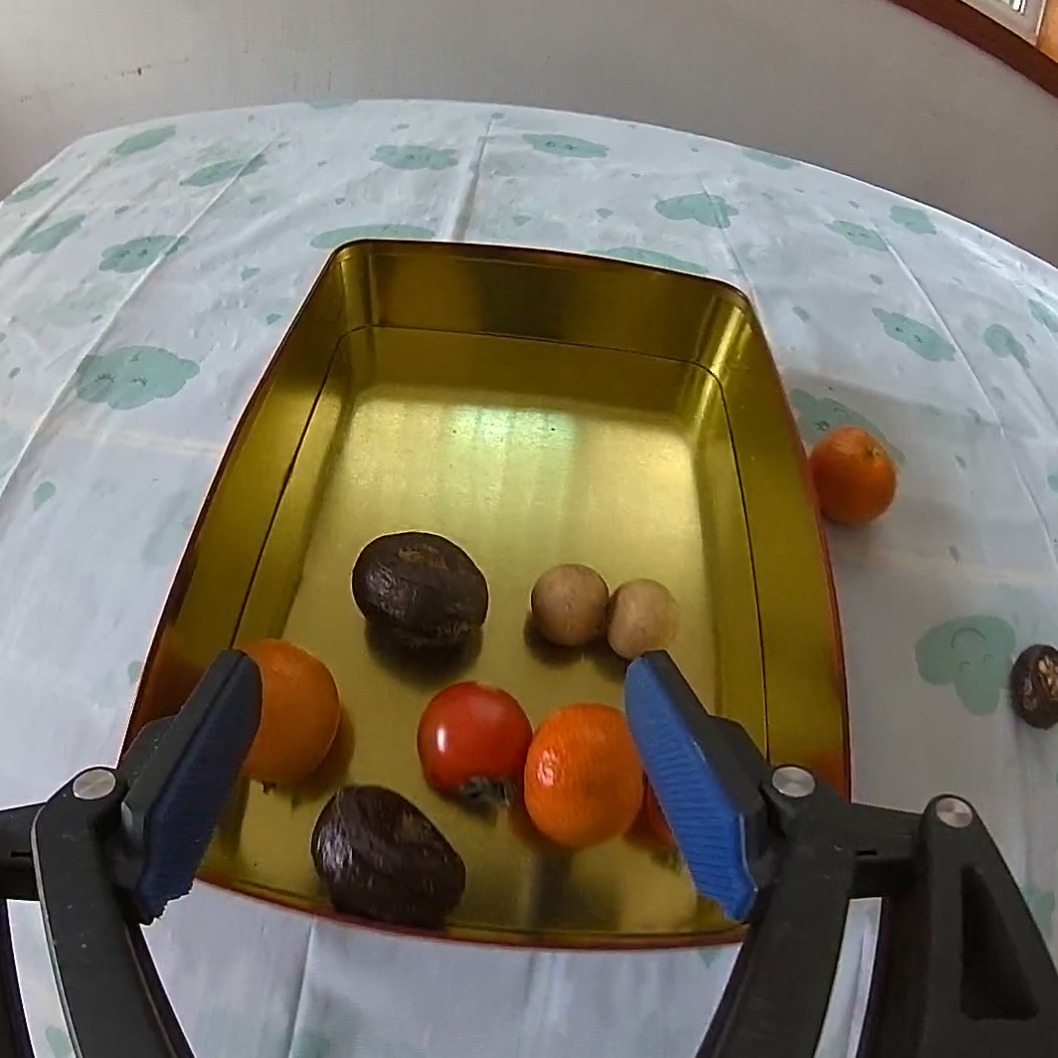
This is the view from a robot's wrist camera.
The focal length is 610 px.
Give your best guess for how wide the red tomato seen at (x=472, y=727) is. 1.2 inches.
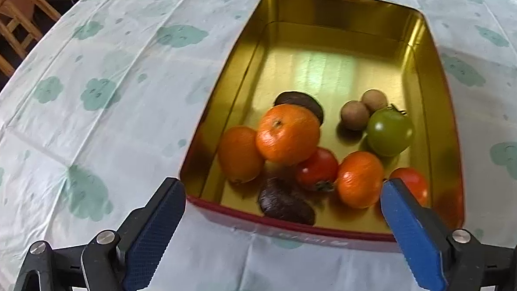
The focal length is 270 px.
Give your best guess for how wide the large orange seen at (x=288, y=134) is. 1.5 inches.
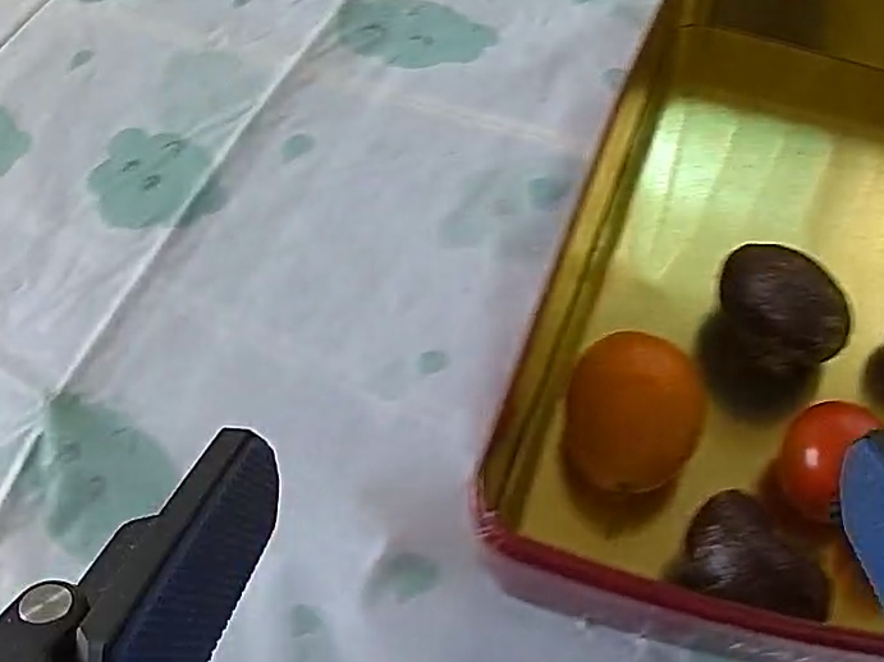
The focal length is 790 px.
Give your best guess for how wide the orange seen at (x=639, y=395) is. 1.3 inches.
